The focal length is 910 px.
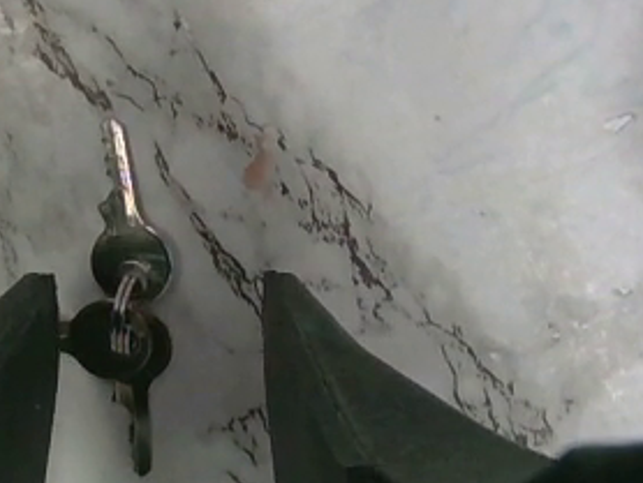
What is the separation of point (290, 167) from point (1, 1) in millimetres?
58

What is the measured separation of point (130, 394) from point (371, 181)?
5.8 centimetres

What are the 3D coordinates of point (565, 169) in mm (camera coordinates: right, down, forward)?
(41, -12, 159)

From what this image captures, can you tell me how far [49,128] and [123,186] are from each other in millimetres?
17

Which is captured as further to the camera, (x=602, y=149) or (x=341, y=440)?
(x=602, y=149)

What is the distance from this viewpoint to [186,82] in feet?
0.50

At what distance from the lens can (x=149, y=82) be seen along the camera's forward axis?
15.3 centimetres

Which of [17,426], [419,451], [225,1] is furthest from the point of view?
[225,1]

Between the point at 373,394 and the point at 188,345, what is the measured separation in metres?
0.07

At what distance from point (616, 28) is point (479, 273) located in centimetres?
4.6

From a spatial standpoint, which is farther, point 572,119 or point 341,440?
point 572,119

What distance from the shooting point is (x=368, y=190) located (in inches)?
6.24

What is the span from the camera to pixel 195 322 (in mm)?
163

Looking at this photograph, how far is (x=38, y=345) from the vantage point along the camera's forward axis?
113 millimetres

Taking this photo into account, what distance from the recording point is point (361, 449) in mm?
79

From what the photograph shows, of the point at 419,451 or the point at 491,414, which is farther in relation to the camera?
the point at 491,414

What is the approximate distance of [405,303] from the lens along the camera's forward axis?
0.536 ft

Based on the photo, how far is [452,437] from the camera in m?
0.08

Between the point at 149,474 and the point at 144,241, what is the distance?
0.04 metres

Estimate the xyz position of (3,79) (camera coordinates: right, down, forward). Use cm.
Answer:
(-5.5, -2.8, 15.2)

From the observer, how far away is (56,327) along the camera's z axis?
0.454 ft

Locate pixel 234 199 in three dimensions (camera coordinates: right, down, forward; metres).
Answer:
(-0.015, -0.007, 0.158)

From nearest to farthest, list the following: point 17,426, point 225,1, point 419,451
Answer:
point 419,451 < point 17,426 < point 225,1
